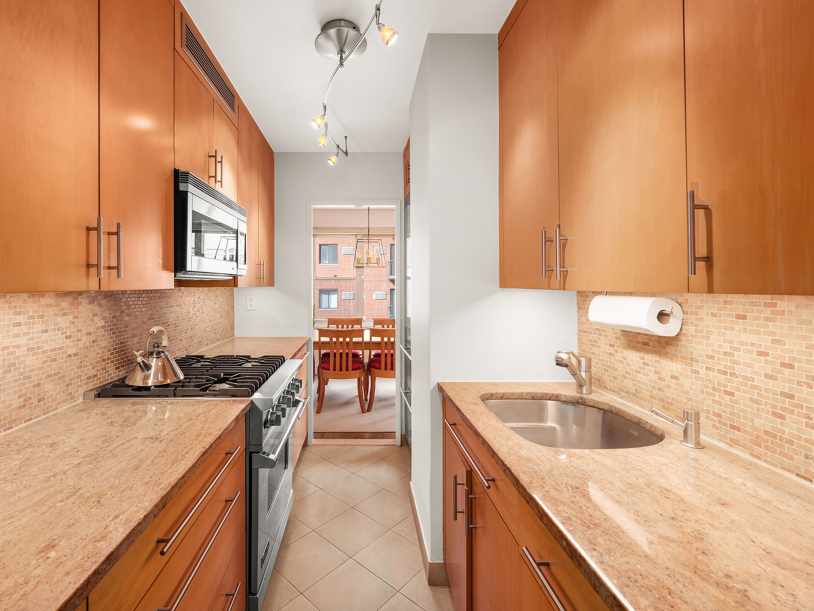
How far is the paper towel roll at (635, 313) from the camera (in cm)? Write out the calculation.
Opposite edges: (589, 305), (682, 320)
True size ≈ 30.3 cm
Size in the image = √((682 - 589)² + (320 - 305)²) = 94 px
Focal length ≈ 370 px
Distance = focal length × true size / size in the image = 370 × 30.3 / 94 = 119.3 cm
